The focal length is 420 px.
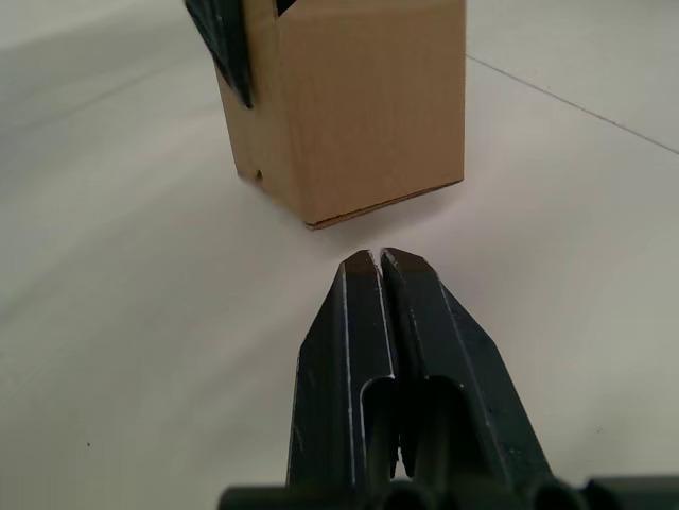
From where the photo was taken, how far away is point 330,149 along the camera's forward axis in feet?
0.47

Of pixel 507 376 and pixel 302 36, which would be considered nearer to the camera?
pixel 507 376

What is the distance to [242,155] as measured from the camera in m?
0.18

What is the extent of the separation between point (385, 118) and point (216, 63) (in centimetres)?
6.5

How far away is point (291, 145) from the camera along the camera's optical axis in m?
0.14

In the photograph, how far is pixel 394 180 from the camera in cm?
16.4

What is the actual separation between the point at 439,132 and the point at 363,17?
0.06m

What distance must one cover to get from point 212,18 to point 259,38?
1.9cm

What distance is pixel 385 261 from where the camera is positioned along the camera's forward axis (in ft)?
0.28

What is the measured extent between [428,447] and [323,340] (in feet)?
0.07

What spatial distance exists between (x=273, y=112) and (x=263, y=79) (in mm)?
11

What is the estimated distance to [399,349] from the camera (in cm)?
6.7

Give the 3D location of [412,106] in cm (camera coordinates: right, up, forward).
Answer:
(2.7, 5.5, 15.6)

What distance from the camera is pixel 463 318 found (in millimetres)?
69

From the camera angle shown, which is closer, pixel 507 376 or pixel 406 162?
pixel 507 376

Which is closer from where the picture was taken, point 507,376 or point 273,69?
point 507,376

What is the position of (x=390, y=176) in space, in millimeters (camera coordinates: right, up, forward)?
(20, 30, 163)

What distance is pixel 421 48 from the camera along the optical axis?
148 millimetres

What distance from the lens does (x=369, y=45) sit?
5.39 inches

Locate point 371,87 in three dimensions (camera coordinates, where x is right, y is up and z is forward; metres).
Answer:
(0.011, 0.058, 0.145)
